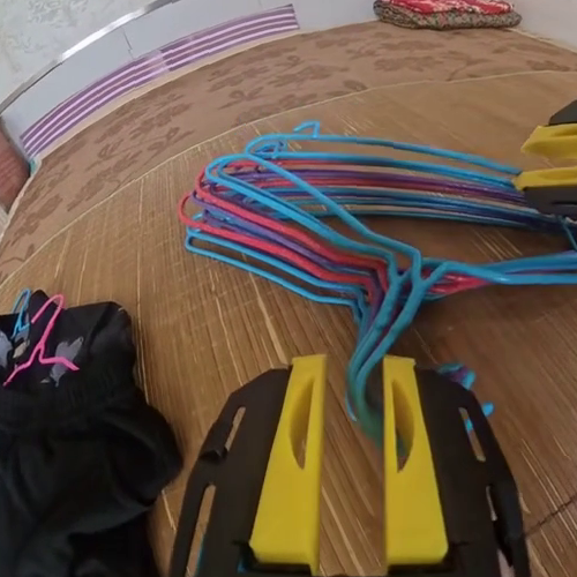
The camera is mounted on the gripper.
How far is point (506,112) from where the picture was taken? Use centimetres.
52.7 centimetres
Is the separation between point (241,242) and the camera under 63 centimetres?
yes
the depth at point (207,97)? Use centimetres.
96.5 centimetres
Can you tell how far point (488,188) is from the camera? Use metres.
0.284 metres
